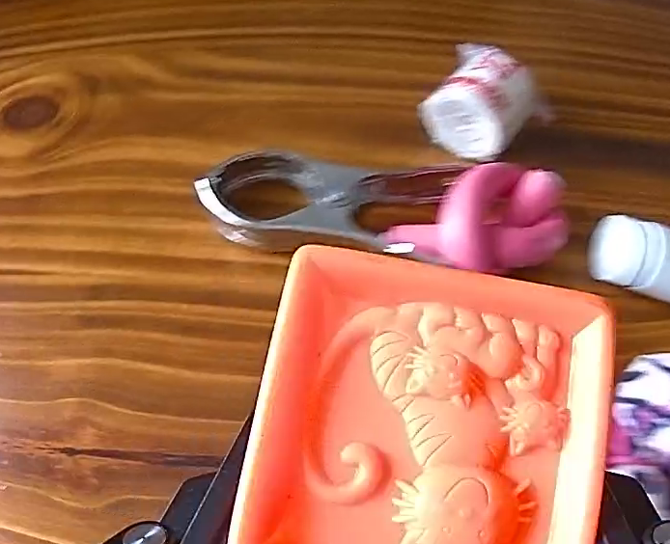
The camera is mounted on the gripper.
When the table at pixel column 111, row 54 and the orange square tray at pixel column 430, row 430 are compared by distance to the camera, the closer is the orange square tray.
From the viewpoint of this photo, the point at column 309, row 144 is 28 cm away.
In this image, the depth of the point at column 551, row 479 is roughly 8 cm.
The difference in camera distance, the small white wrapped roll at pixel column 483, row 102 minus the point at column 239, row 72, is -6 cm.
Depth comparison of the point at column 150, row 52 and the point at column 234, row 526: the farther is the point at column 150, row 52.
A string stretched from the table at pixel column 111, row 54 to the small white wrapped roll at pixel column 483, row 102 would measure 22 cm.
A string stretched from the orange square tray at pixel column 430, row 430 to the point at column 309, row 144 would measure 22 cm.
